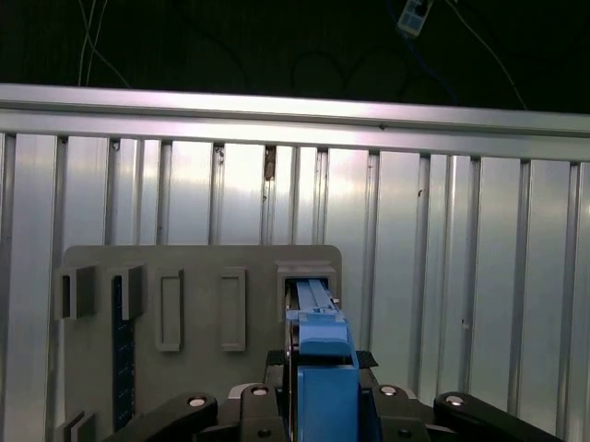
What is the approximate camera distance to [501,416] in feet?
0.324

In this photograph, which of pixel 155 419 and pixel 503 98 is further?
pixel 503 98

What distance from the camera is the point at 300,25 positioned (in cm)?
109.6

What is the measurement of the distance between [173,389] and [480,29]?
130.0 centimetres

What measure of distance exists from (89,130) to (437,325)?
309mm

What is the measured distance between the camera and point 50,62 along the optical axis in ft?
3.578

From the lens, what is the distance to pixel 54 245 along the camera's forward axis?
277mm

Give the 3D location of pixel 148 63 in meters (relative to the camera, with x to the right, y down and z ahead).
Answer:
(-0.436, -0.493, 1.093)

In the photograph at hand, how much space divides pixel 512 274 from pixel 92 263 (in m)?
0.322

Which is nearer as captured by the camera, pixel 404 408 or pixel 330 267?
pixel 404 408

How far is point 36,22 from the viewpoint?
1.092 m

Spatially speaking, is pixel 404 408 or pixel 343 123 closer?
pixel 404 408

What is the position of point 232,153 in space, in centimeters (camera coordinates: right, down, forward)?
(-4.7, -5.6, 28.1)

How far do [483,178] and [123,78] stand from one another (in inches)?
44.20

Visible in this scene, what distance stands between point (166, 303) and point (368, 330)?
15.4cm

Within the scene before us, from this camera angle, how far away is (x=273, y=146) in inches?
11.17

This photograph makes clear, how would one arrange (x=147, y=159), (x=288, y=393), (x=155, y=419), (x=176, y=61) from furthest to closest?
(x=176, y=61) > (x=147, y=159) > (x=288, y=393) > (x=155, y=419)

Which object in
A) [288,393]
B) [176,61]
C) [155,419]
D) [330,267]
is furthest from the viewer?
[176,61]

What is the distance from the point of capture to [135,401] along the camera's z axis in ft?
0.888

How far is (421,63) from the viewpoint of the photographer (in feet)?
3.631

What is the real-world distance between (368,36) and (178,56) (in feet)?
1.895

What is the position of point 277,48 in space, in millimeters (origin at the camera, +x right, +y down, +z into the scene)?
(-47, -538, 1096)

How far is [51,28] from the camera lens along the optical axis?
1.092m
